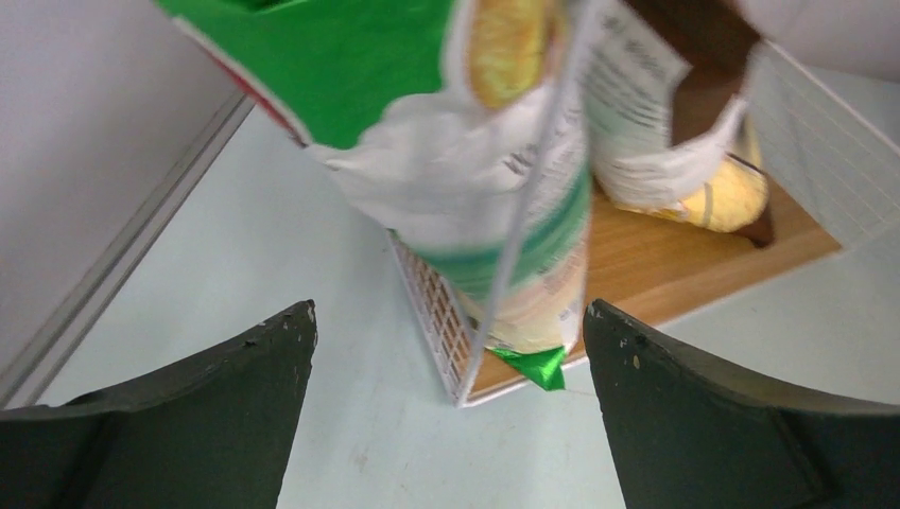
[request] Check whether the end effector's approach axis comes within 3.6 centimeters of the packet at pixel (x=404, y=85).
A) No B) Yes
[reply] A
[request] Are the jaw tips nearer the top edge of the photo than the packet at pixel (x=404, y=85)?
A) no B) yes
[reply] A
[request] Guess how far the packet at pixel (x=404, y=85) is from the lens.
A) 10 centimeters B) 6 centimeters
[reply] A
